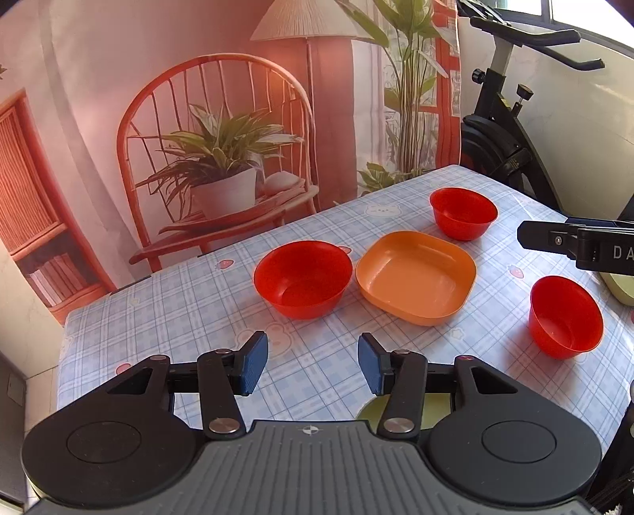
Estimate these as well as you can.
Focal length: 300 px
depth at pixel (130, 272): 20.9 in.
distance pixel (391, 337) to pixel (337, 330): 2.4 in.
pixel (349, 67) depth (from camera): 20.1 in.
